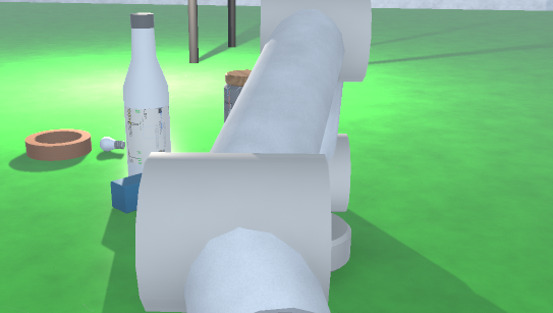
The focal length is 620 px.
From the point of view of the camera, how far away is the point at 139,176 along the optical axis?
779 mm

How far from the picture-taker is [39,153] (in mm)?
948

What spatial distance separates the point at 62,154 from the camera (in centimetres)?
95.1

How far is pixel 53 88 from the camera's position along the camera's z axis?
1502 mm

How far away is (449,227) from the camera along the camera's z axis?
73.4 centimetres

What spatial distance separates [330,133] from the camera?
569 mm

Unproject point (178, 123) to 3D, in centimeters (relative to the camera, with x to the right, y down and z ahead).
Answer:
(-18.7, -6.2, 118.0)

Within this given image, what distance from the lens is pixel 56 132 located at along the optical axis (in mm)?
1025

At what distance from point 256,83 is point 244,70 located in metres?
0.56

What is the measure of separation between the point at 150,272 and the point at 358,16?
11.59 inches

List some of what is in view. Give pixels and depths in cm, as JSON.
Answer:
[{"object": "bottle", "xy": [145, 97], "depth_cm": 78.5}]

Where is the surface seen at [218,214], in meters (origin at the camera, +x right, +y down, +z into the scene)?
(-0.025, 0.025, 0.270)

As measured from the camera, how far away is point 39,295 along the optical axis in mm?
562
